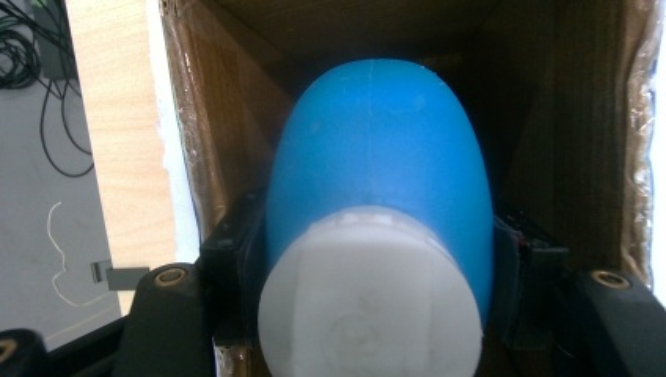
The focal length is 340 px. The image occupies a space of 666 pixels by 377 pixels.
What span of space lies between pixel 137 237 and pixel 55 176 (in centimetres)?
112.0

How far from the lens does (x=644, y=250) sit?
64 millimetres

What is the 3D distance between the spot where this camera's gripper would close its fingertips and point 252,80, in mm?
58

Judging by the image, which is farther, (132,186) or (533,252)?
(132,186)

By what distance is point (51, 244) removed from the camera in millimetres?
1185

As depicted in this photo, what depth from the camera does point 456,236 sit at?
0.232 feet

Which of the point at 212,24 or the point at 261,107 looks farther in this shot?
the point at 261,107

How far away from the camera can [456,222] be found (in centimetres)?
7.1

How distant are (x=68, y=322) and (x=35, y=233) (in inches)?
13.60

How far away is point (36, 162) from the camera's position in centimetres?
113.8

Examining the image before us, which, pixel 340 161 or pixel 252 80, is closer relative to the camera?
pixel 340 161

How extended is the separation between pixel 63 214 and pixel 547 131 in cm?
145.0

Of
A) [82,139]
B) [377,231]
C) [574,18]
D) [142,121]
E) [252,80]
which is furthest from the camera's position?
[82,139]

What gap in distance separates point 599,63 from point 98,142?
1.153 feet

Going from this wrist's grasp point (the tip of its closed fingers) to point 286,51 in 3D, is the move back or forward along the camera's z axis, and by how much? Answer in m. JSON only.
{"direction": "forward", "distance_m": 0.023}

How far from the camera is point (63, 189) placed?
114.1 centimetres

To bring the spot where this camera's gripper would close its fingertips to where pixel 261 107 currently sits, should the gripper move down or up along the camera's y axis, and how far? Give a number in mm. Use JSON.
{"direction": "up", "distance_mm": 36}

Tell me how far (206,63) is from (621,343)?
103 millimetres

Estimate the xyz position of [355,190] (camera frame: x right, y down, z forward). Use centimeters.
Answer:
(0.5, 0.1, 6.9)

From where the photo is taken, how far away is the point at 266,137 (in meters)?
0.11

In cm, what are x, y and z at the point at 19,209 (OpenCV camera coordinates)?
(-109.0, 7.5, 117.9)

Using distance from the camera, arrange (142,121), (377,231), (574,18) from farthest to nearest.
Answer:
(142,121) > (574,18) > (377,231)

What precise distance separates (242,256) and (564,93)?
0.291 feet

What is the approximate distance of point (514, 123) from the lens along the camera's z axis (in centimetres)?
12.0

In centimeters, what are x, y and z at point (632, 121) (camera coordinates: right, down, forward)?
(5.9, -1.3, 6.6)

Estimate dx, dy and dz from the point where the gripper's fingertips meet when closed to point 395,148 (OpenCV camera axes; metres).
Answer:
(0.003, -0.015, -0.041)

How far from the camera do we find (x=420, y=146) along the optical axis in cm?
7.3
